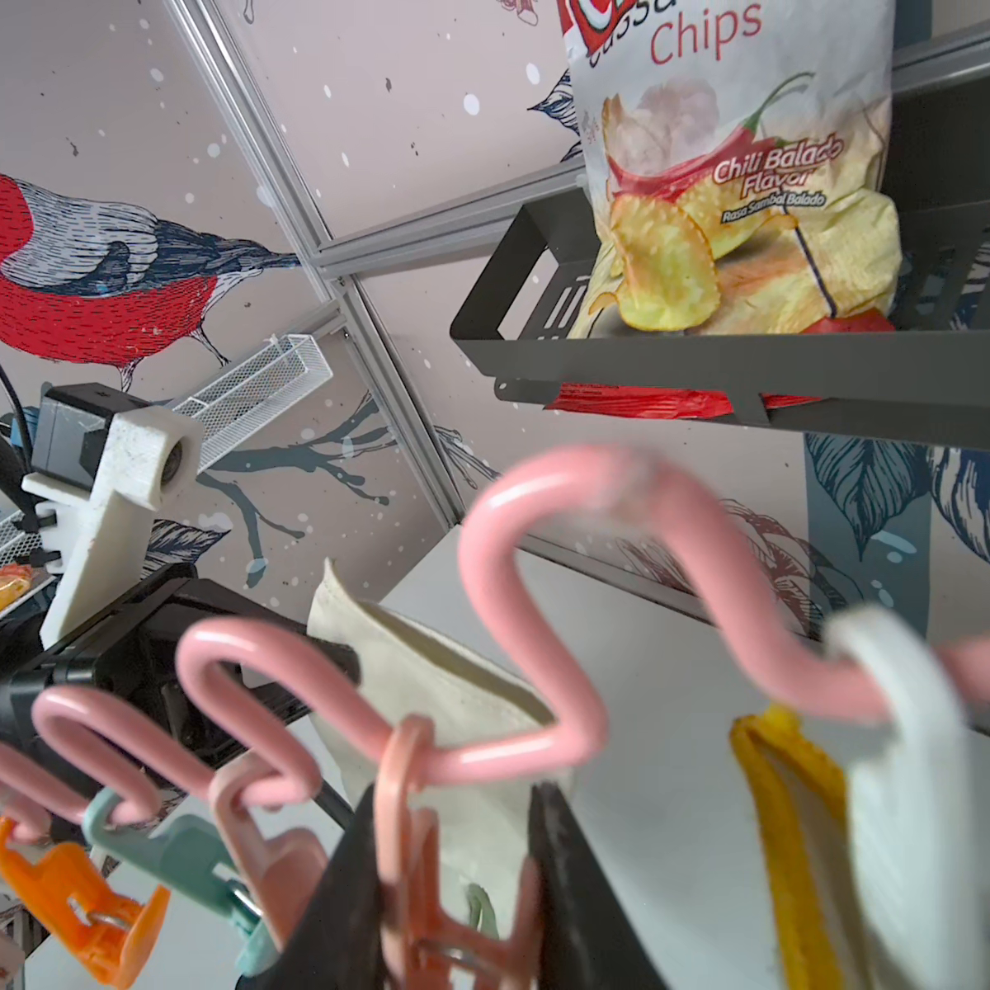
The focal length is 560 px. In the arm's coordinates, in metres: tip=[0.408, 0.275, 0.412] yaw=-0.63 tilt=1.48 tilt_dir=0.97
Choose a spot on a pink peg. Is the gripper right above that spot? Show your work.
Pink peg: pixel (426, 892)
Where the gripper would land: (460, 806)
Offset right in the picture ≈ -0.002 m
Offset up in the picture ≈ -0.015 m
Picture right, in the arm's axes = (cos(yaw), sin(yaw)) = (cos(-0.63), sin(-0.63)) = (0.808, -0.589)
Picture up, in the arm's axes = (-sin(yaw), cos(yaw)) = (0.589, 0.808)
Move = offset right * picture right + offset up * picture up = -0.002 * (0.808, -0.589) + (-0.015) * (0.589, 0.808) = (-0.010, -0.011) m
Target = tip + move = (0.408, 0.275) + (-0.010, -0.011) = (0.398, 0.264) m
Length of the move = sqrt((-0.010)^2 + (-0.011)^2) = 0.015 m
Lined up (within 0.02 m)? 0.015 < 0.02, so yes
